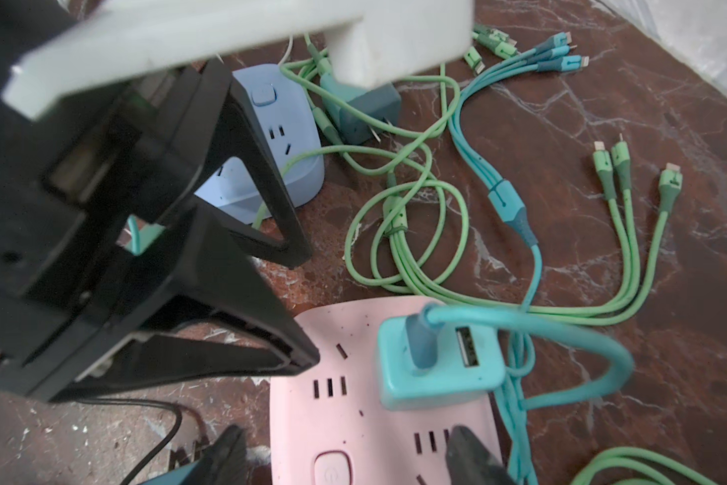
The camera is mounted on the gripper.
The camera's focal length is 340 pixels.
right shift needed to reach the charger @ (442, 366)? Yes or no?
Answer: yes
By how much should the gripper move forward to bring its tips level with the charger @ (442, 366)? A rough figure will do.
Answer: roughly 2 cm
